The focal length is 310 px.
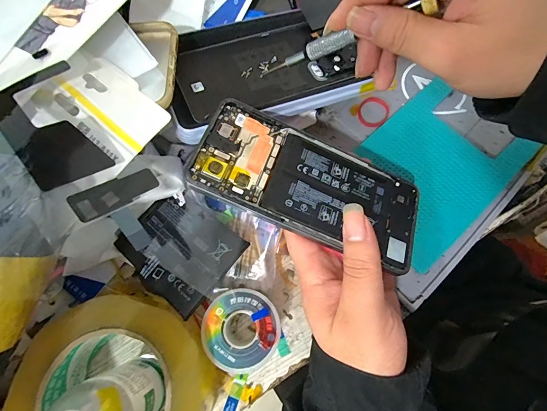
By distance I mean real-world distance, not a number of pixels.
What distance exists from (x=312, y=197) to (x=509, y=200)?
0.19 metres

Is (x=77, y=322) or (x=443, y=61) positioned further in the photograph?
(x=77, y=322)

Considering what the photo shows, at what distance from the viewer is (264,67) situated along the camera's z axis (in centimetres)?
26.3

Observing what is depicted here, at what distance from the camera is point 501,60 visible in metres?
0.16

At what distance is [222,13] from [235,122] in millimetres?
135

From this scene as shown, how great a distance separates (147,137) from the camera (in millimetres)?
200

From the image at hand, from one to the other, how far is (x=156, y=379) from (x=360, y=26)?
0.24 meters

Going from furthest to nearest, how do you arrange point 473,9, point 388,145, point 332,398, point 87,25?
point 388,145
point 87,25
point 332,398
point 473,9

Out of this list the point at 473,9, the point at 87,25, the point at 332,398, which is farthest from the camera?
the point at 87,25

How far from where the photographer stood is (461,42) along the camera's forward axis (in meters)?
0.16

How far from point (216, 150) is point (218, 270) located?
8.2cm

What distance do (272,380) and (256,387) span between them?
0.01 metres

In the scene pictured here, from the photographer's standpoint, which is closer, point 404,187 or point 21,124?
point 21,124

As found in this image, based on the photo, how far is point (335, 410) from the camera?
187mm

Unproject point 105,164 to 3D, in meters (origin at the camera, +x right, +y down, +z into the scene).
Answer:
(-0.099, -0.024, 0.184)

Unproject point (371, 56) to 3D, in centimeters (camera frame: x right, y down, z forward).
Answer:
(6.6, -10.1, 21.1)

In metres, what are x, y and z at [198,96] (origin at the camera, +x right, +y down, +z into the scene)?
(-0.059, -0.086, 0.247)

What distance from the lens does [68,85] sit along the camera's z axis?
0.21 meters

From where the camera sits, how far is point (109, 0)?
221 millimetres

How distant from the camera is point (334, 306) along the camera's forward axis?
18.9 centimetres

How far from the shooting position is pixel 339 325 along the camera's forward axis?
7.05 inches

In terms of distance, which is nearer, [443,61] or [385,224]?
[443,61]

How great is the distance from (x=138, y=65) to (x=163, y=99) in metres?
0.04
